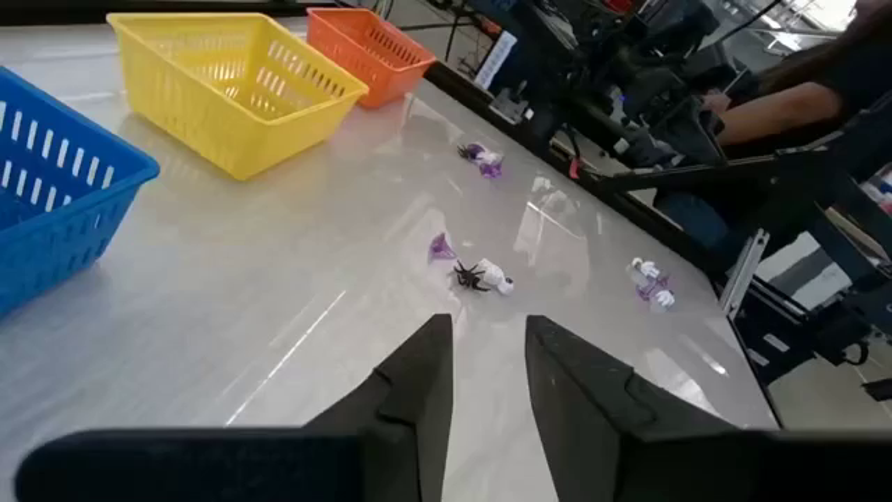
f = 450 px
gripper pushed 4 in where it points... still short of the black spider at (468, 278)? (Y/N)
Y
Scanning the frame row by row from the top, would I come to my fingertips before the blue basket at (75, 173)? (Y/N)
N
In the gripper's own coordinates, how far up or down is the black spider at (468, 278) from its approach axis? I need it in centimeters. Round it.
down 8 cm
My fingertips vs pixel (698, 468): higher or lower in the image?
higher
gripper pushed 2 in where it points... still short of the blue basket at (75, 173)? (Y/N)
Y
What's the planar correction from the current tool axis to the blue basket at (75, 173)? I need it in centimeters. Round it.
left 18 cm, up 2 cm
